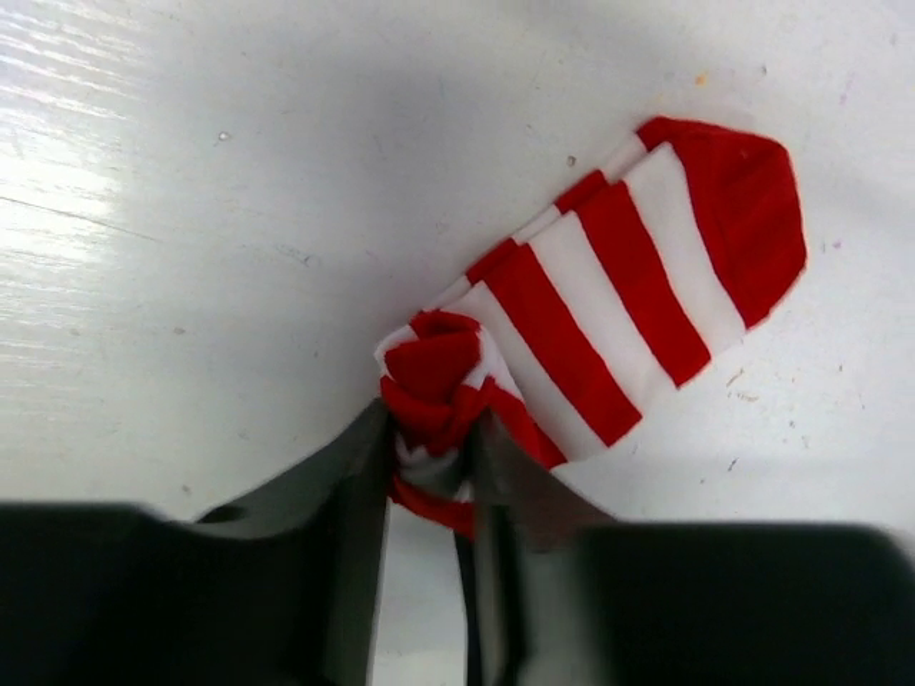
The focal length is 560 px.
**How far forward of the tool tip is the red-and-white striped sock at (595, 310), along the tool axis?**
3.5 cm

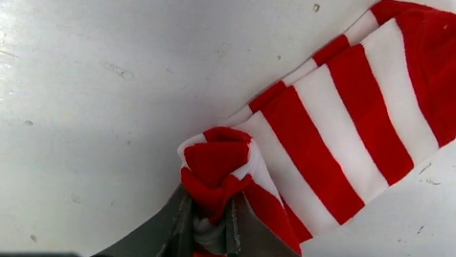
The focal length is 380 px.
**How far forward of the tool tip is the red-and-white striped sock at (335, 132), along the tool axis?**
2.8 cm

